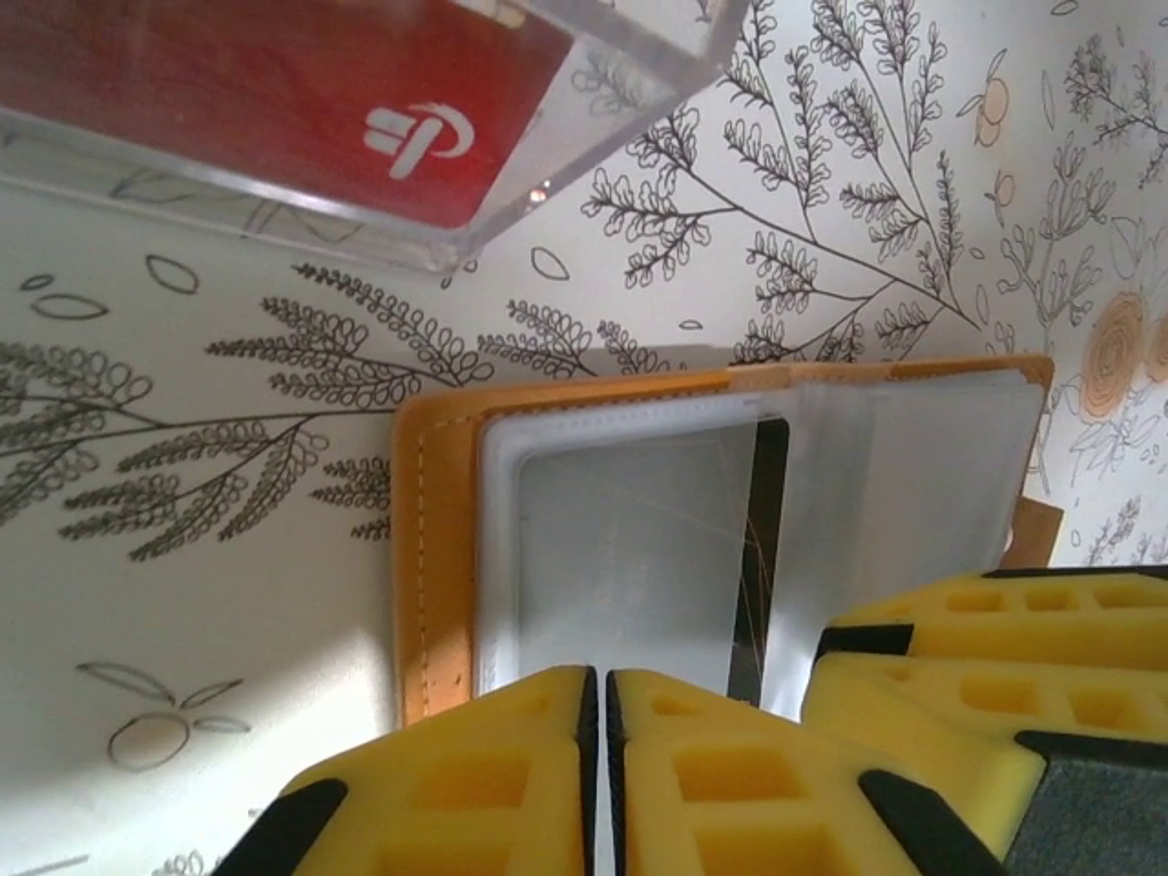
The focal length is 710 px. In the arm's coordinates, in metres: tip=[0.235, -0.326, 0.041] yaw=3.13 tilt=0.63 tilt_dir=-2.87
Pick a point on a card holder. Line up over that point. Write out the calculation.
Card holder: pixel (431, 548)
Where the gripper would land: (532, 636)
Offset right in the picture: about -0.014 m
Offset up in the picture: about 0.018 m
Picture right, in the arm's axes = (cos(yaw), sin(yaw)) = (cos(3.13), sin(3.13)) = (-1.000, 0.012)
Picture up, in the arm's axes = (-sin(yaw), cos(yaw)) = (-0.012, -1.000)
Move = offset right * picture right + offset up * picture up = -0.014 * (-1.000, 0.012) + 0.018 * (-0.012, -1.000) = (0.014, -0.018) m
Target = tip + move = (0.235, -0.326) + (0.014, -0.018) = (0.249, -0.344) m
Distance to move = sqrt(0.014^2 + (-0.018)^2) = 0.023 m
Already lined up (within 0.02 m)? 0.023 >= 0.02, so no
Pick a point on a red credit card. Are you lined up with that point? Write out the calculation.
Red credit card: pixel (272, 90)
Where the gripper would land: (532, 636)
Offset right in the picture: about -0.030 m
Offset up in the picture: about 0.073 m
Picture right, in the arm's axes = (cos(yaw), sin(yaw)) = (cos(3.13), sin(3.13)) = (-1.000, 0.012)
Picture up, in the arm's axes = (-sin(yaw), cos(yaw)) = (-0.012, -1.000)
Move = offset right * picture right + offset up * picture up = -0.030 * (-1.000, 0.012) + 0.073 * (-0.012, -1.000) = (0.029, -0.073) m
Target = tip + move = (0.235, -0.326) + (0.029, -0.073) = (0.264, -0.399) m
Distance to move = sqrt(0.029^2 + (-0.073)^2) = 0.079 m
Lined up (within 0.02 m)? 0.079 >= 0.02, so no
